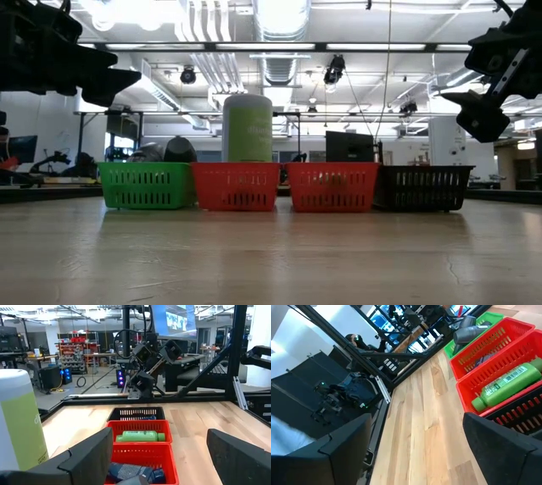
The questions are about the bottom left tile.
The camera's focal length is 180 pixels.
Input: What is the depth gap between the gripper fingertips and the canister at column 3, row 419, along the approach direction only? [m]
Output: 0.10 metres.
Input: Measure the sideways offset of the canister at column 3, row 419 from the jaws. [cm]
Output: Left 19 centimetres.
